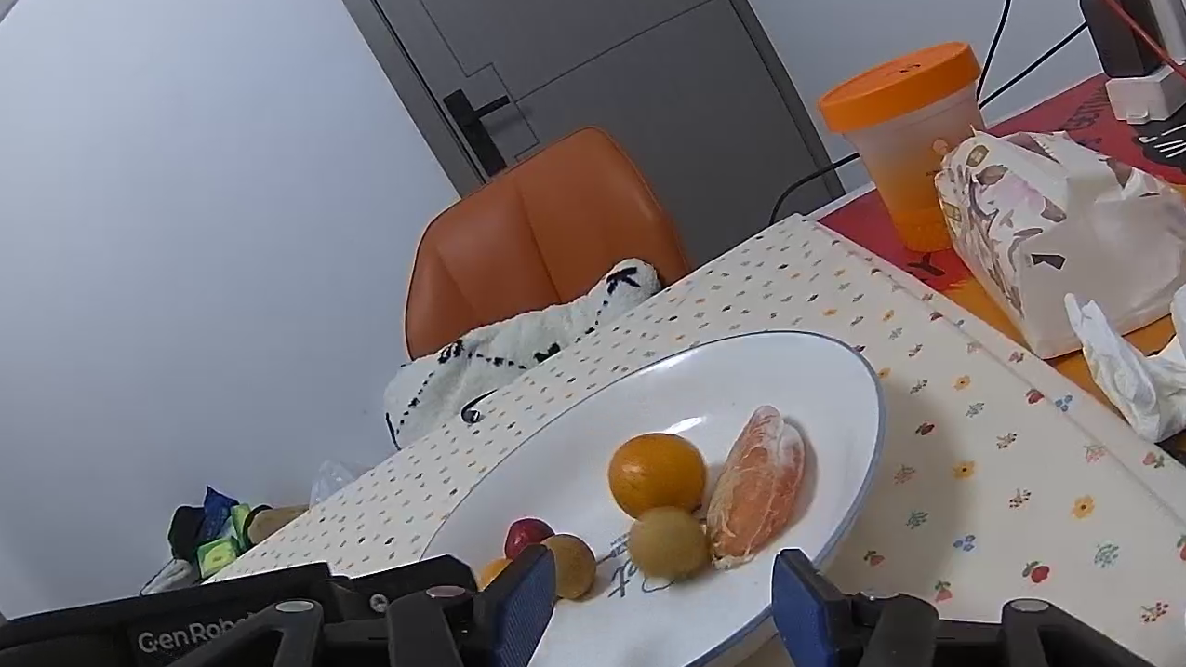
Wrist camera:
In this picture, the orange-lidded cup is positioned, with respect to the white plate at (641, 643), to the right.
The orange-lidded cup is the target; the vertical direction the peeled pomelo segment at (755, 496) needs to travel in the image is up.
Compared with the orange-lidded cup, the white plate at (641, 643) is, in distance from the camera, closer.
